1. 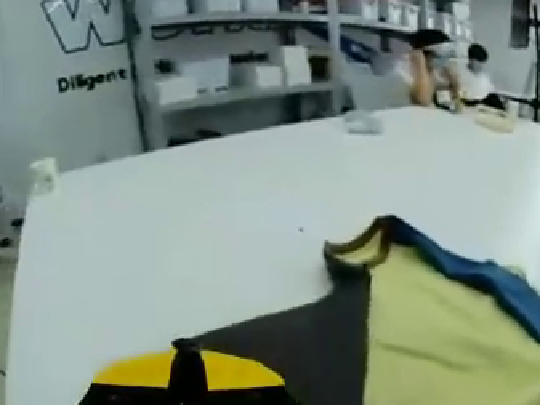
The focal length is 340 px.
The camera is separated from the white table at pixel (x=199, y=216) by 2.1 feet.
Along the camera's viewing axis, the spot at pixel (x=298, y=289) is 1.5 feet out.
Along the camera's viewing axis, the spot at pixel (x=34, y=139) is 6.6 feet out.
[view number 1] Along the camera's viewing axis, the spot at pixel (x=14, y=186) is 6.6 feet out.
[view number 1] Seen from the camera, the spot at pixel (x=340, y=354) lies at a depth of 1.0 feet.
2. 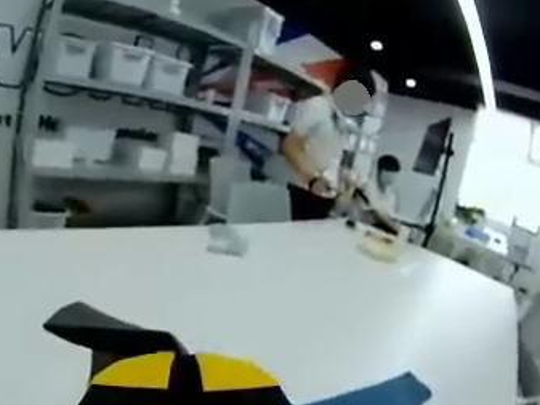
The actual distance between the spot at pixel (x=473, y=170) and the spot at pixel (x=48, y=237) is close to 19.0 feet.
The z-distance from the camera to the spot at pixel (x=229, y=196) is 4.7 feet.
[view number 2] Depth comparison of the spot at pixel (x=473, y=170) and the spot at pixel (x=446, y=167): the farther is the spot at pixel (x=473, y=170).
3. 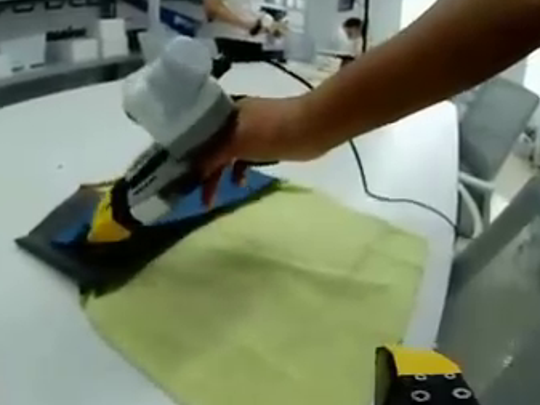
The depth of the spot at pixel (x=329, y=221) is 1.5 feet.
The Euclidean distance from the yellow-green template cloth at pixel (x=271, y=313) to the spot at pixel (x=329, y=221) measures 0.6 feet.
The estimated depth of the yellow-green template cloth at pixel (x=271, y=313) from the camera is 1.0 feet.
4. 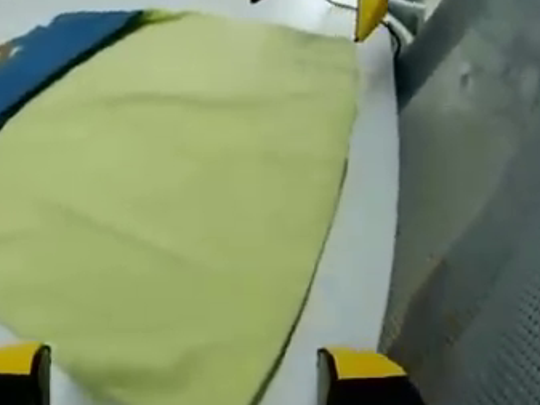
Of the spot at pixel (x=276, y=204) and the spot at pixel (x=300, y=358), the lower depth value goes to the spot at pixel (x=300, y=358).
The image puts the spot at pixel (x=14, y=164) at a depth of 0.6 feet.
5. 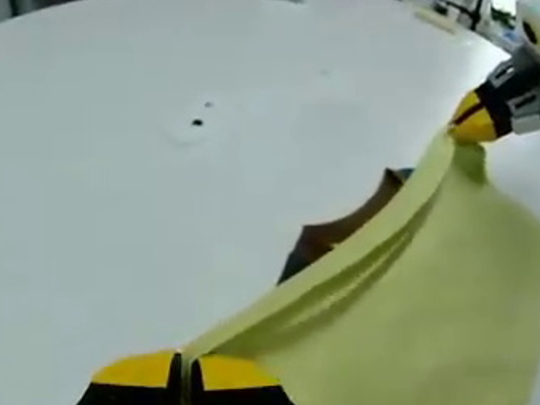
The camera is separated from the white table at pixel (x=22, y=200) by 0.6 feet.
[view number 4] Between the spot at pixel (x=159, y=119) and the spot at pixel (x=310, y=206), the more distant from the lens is the spot at pixel (x=159, y=119).
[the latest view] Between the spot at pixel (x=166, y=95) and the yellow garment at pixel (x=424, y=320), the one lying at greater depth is the spot at pixel (x=166, y=95).
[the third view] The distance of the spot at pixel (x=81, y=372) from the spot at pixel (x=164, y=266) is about 0.5 feet.
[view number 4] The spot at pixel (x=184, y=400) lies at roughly 0.4 feet from the camera.
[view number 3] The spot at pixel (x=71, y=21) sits 7.3 feet from the camera.
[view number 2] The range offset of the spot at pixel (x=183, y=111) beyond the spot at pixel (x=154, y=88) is 2.9 feet.
